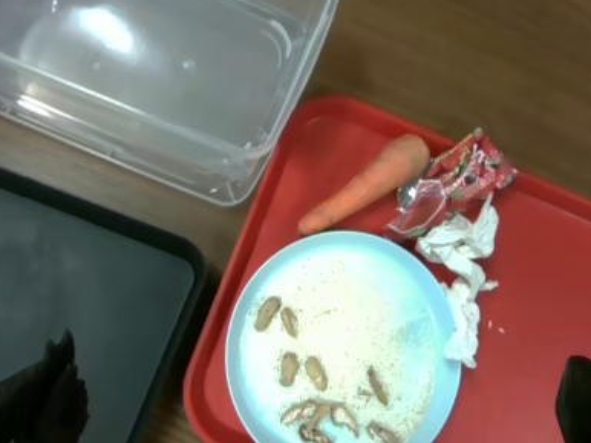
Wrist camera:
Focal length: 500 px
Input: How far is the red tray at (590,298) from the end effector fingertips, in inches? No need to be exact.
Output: 17
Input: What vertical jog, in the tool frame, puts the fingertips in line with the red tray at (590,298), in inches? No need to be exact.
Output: down 8
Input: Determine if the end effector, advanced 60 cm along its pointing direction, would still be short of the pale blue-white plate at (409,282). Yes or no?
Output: no
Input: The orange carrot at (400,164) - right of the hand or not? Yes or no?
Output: yes
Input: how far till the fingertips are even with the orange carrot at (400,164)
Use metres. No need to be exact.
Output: 0.31
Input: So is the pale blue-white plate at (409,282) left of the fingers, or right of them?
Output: right
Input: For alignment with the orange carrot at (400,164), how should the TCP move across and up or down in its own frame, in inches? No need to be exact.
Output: right 3, down 3
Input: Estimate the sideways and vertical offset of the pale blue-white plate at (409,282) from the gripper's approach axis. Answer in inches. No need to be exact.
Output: right 3, down 6
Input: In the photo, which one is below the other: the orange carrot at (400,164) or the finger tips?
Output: the finger tips
